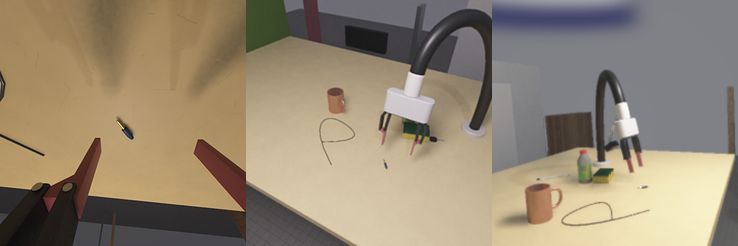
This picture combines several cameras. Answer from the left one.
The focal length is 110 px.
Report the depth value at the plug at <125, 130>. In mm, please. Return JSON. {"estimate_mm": 168}
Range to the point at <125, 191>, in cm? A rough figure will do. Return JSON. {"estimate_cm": 30}
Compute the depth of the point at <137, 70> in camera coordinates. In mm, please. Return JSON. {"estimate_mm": 128}
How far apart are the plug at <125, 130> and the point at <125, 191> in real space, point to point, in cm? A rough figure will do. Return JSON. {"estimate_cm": 21}
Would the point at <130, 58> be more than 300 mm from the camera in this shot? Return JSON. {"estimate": false}
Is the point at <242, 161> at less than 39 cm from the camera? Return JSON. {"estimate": true}
